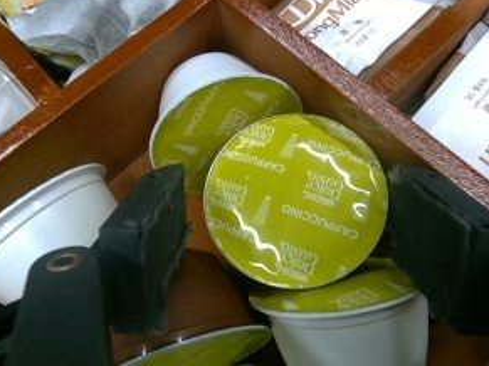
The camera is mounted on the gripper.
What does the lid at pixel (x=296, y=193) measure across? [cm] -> 4.9 centimetres.
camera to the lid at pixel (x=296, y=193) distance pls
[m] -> 0.103 metres.
